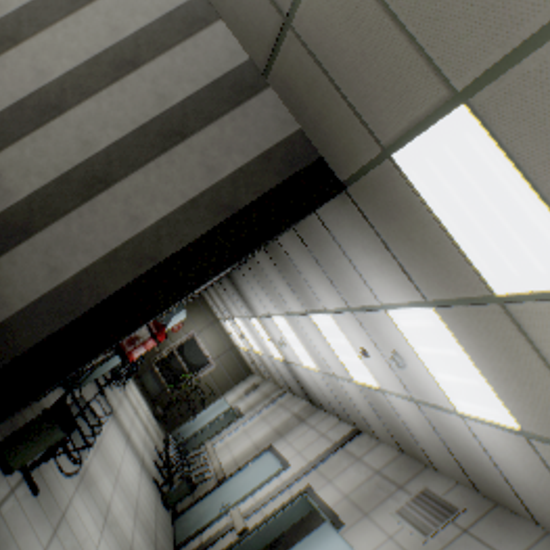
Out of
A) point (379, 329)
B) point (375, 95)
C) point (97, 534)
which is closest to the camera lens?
point (375, 95)

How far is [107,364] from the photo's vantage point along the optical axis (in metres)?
10.1

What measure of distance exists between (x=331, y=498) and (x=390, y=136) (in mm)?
6435

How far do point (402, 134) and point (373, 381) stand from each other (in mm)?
4811

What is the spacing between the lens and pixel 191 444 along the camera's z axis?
18783 mm

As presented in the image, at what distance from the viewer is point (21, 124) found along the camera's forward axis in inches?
183

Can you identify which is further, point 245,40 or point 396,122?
point 245,40

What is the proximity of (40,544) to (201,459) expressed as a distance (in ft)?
35.0

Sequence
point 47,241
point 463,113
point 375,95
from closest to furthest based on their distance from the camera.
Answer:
point 463,113
point 375,95
point 47,241

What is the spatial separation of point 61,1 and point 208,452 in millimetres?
12556

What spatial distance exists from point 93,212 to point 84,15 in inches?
61.2

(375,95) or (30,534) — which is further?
(30,534)

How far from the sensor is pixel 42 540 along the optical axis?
5.53 m

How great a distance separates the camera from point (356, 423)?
35.6 ft

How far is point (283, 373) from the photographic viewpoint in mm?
15340

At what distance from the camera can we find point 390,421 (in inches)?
341

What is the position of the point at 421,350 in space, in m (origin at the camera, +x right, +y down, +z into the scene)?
(1.13, 0.54, 5.88)

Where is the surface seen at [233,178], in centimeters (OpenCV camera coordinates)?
(-31, -72, 488)

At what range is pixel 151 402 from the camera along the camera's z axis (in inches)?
875

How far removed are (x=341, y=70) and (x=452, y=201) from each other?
0.94 meters

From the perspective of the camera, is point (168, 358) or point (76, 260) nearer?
point (76, 260)

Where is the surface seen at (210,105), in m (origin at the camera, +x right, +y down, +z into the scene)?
(-0.49, -1.28, 4.89)

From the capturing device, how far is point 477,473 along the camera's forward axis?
22.1 feet
